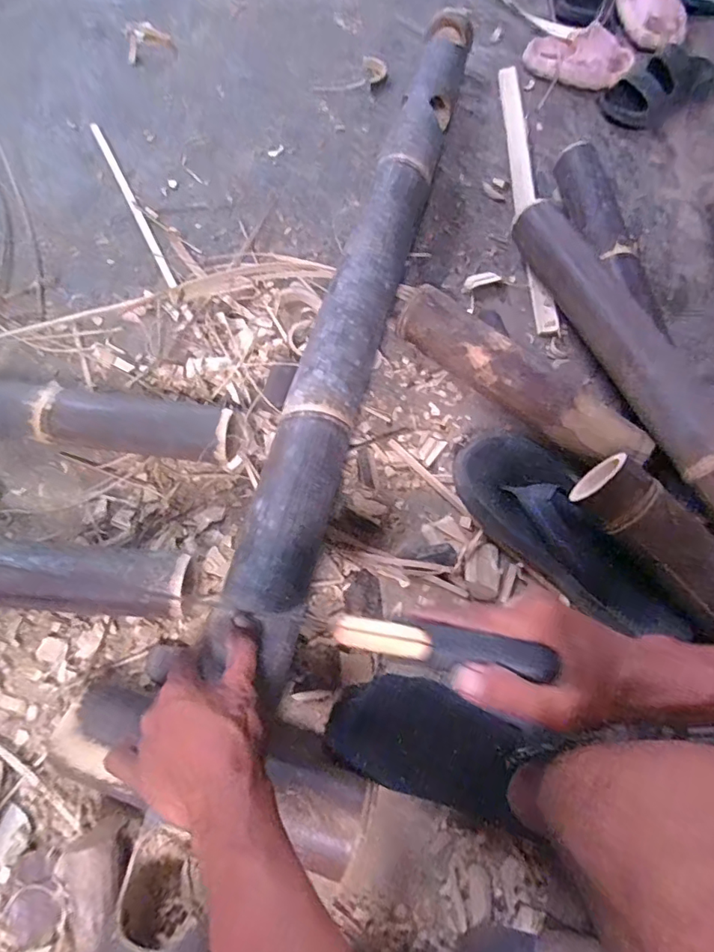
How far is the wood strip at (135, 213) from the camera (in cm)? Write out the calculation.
Endpoints: (93, 123), (174, 289)
Real size ~ 26.6 cm
Size in pixels = sqrt((174 - 93)**2 + (289 - 123)**2) = 185 px
Focal length ~ 520 px
Depth = focal length * real size / size in pixels = 520 * 26.6 / 185 = 74.8 cm
